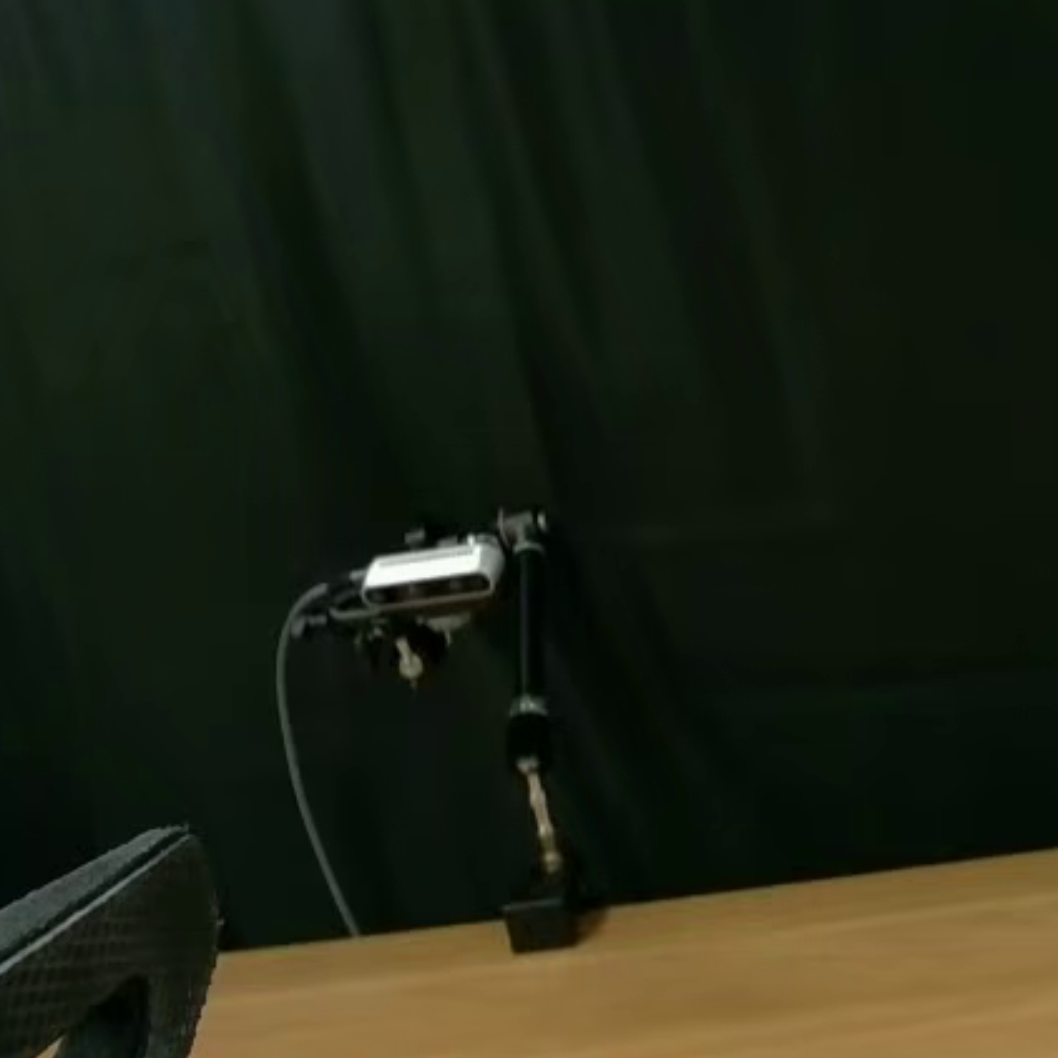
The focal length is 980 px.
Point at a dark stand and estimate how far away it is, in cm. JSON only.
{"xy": [544, 910], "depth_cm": 64.2}
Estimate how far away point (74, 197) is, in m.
0.776
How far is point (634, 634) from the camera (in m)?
0.769
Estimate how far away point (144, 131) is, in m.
0.762
